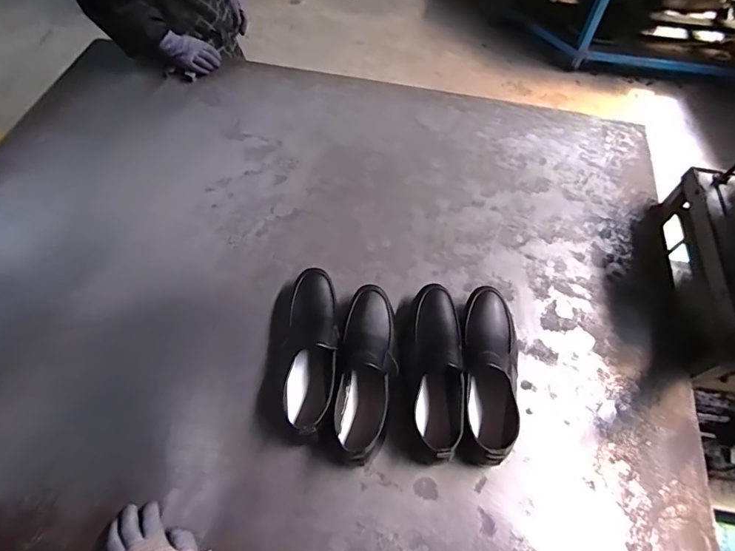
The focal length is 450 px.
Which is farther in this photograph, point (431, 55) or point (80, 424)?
point (431, 55)

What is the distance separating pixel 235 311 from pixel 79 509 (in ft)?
1.18

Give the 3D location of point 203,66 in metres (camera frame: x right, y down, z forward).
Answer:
(-0.415, -0.529, 1.132)

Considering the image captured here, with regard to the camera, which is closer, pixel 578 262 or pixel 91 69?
pixel 578 262

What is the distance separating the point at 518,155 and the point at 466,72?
149.7cm

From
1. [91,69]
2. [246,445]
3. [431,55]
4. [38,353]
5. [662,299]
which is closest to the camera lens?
[246,445]

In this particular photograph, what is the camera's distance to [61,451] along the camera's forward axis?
0.68m

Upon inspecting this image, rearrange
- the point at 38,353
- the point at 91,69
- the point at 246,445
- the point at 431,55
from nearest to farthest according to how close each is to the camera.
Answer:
the point at 246,445, the point at 38,353, the point at 91,69, the point at 431,55

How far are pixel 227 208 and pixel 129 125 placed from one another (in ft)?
1.20

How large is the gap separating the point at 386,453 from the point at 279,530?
0.613ft

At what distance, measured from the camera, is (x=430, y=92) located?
1.15m

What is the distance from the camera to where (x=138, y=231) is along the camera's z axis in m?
0.89

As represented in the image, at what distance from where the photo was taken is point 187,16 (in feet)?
3.73

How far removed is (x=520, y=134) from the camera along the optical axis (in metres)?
1.07

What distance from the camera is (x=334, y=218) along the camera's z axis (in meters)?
0.91

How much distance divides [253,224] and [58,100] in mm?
614

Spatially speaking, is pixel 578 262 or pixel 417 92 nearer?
pixel 578 262

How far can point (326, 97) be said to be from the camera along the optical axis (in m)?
1.14

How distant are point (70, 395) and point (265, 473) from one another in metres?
0.35

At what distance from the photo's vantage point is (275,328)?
763 mm

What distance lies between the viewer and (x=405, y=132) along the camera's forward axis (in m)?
1.05

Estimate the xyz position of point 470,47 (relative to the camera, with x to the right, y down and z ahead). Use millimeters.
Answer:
(548, -1214, 2389)

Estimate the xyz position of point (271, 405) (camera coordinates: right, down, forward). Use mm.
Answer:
(-152, 206, 707)
